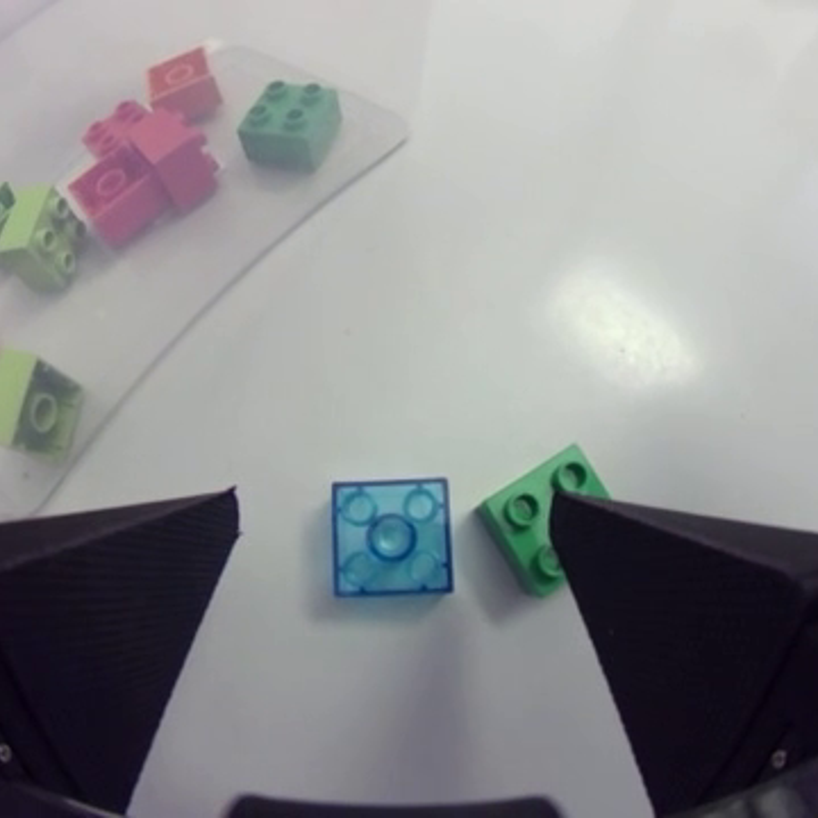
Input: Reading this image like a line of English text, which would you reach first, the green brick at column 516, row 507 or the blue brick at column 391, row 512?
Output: The blue brick
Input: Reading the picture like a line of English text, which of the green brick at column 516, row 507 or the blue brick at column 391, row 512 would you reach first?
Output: The blue brick
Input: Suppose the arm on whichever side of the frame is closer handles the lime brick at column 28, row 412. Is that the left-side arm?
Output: Yes
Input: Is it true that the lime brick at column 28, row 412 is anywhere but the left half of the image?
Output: No
